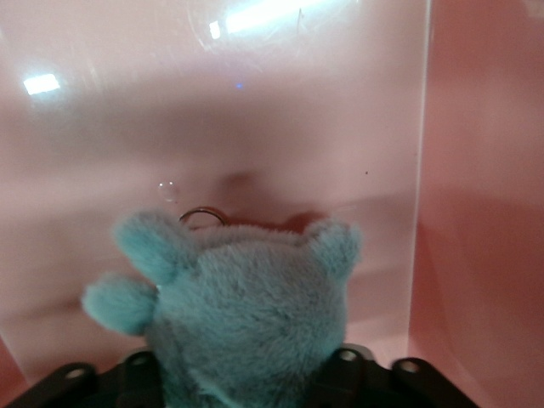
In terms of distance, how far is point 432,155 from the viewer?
129 millimetres

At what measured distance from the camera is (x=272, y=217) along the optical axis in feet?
0.48

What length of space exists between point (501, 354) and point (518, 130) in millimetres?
72

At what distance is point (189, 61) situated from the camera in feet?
0.40

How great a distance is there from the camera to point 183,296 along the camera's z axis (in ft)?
0.34

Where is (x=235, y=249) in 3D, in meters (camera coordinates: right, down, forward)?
(-0.013, 0.015, 0.110)

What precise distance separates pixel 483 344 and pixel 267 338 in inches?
3.04

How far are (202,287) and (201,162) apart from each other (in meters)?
0.06

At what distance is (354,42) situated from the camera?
0.12 m

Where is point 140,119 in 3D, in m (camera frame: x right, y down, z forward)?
(-0.052, -0.034, 0.129)

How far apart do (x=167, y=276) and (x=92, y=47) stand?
0.286ft

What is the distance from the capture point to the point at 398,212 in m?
0.15

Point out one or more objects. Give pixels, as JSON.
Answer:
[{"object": "small metal ring", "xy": [202, 215]}]

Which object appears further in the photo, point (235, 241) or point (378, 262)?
point (378, 262)

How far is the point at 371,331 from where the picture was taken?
0.18 meters

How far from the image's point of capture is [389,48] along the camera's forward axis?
12.1cm

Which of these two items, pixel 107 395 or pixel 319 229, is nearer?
pixel 107 395

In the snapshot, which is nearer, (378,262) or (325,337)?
(325,337)
